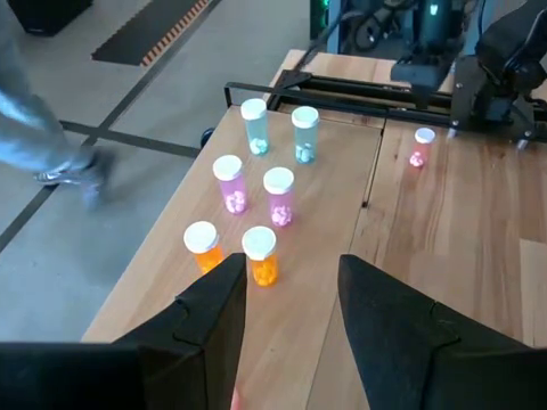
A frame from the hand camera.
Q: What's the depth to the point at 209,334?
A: Roughly 6.0 centimetres.
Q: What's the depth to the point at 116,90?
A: Roughly 222.7 centimetres.
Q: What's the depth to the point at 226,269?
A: Roughly 9.2 centimetres.
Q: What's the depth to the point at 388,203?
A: Roughly 55.0 centimetres.
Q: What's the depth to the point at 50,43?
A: Roughly 263.2 centimetres.
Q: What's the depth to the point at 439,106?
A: Roughly 66.2 centimetres.
